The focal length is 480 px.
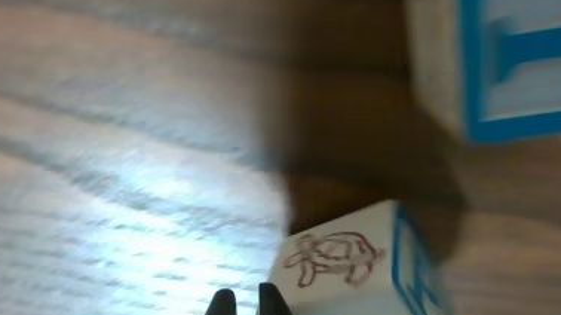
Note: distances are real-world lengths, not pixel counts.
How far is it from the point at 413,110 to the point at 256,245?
0.170 ft

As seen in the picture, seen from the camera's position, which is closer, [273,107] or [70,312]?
[273,107]

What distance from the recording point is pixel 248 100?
4.48 inches

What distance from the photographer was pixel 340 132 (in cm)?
11.6

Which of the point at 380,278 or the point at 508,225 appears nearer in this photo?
the point at 380,278

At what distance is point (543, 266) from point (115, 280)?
0.112 metres

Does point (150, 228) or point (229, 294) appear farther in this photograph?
point (150, 228)

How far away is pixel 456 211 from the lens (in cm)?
12.3

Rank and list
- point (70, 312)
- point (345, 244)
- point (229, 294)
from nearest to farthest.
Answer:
point (229, 294)
point (345, 244)
point (70, 312)

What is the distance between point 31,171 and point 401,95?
0.095m

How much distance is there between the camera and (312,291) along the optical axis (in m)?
0.098

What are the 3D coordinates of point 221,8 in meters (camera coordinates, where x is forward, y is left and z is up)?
(0.107, 0.013, 0.034)

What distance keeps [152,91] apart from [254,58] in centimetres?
2.6

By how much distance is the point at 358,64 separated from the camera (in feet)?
0.364

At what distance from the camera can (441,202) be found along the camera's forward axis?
0.122 meters

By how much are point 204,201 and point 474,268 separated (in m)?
0.071

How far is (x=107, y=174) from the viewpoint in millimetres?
121

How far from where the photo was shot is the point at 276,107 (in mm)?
115

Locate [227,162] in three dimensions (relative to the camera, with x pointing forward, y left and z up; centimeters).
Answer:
(11.9, 1.3, -0.1)

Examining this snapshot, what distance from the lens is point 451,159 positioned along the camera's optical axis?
118mm

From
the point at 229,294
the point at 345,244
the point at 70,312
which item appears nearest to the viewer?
the point at 229,294

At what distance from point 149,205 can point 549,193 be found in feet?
0.323

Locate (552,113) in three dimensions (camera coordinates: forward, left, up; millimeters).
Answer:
(83, -44, 7)
